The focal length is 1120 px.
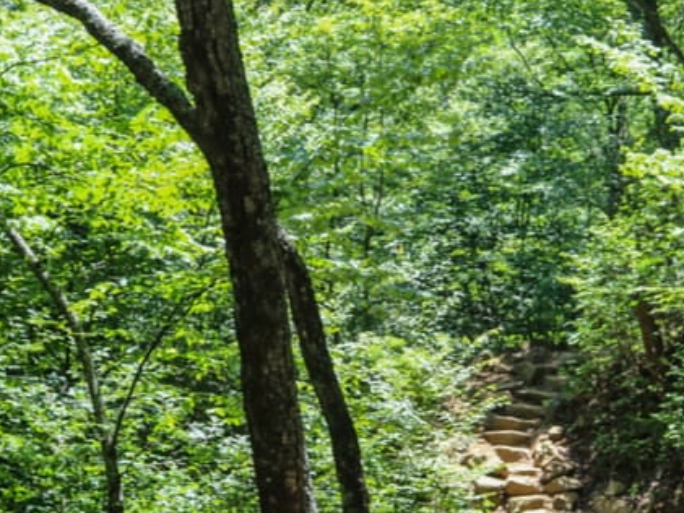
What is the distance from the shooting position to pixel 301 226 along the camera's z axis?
40.7ft

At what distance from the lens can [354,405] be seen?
11241 millimetres

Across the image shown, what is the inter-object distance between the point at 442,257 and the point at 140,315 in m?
10.2

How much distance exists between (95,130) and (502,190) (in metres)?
10.6

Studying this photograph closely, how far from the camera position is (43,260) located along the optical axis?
9.08 metres

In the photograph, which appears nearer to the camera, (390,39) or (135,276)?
(135,276)

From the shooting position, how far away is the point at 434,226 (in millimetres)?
19091

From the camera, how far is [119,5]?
526 inches

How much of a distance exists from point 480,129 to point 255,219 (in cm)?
1301

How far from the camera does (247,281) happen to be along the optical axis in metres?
6.58

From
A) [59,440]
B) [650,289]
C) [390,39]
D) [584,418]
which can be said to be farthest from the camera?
[390,39]

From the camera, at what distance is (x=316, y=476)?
32.3 feet

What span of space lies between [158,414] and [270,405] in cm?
243

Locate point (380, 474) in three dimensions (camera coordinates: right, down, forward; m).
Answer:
(0.38, 2.12, 10.67)

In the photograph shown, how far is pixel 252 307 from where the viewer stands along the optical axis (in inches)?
258

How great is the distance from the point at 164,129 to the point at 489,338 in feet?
30.8

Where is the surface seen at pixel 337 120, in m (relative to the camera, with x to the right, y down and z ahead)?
(-0.05, -1.79, 15.38)

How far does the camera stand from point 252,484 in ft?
30.2

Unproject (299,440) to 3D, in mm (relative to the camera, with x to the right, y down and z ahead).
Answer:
(-248, 1095, 6563)

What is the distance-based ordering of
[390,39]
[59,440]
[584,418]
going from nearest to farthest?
[59,440]
[584,418]
[390,39]

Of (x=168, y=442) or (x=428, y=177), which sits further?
(x=428, y=177)

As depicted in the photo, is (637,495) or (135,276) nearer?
(135,276)

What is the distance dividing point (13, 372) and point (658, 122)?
11.2m
